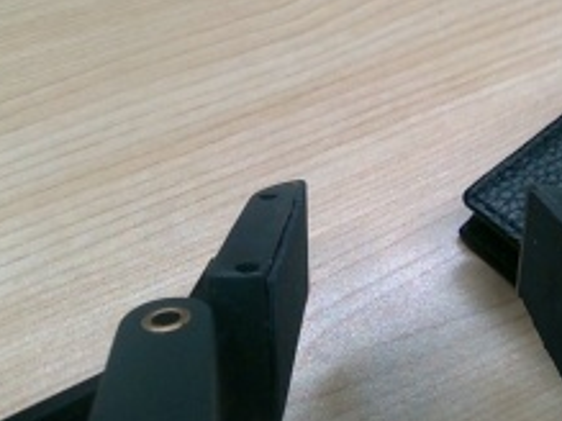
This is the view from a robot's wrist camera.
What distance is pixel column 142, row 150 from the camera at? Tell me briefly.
I'd say 17.0 cm.
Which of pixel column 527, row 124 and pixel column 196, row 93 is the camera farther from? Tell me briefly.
Probably pixel column 196, row 93.
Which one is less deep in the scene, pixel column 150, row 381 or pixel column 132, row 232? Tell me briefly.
Pixel column 150, row 381 is closer to the camera.
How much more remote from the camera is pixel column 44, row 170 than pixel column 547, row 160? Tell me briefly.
Pixel column 44, row 170 is farther by 5.1 cm.
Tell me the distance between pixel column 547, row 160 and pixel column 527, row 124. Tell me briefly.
Around 3.5 cm.
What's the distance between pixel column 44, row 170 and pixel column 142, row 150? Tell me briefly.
I'd say 2.8 cm.
